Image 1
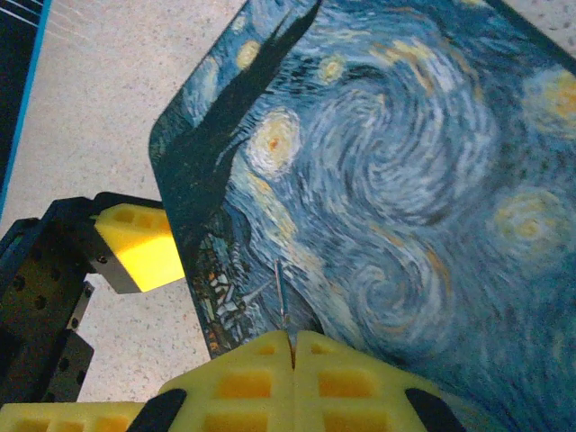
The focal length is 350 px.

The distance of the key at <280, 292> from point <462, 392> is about 2.1 inches.
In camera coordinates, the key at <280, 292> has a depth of 4.2 inches.
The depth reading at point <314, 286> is 4.0 inches.
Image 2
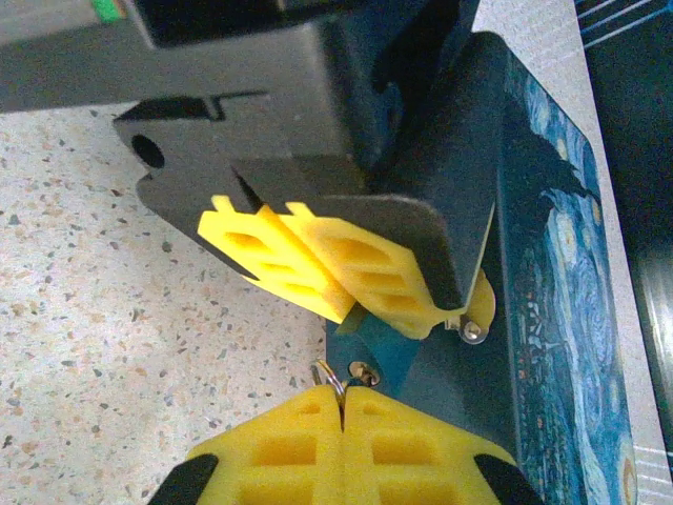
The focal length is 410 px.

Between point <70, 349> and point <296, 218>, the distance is 3.8 inches.
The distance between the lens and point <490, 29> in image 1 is 3.2 inches.
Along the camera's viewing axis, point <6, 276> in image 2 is 4.4 inches out.
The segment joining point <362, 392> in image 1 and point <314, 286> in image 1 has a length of 1.3 inches.
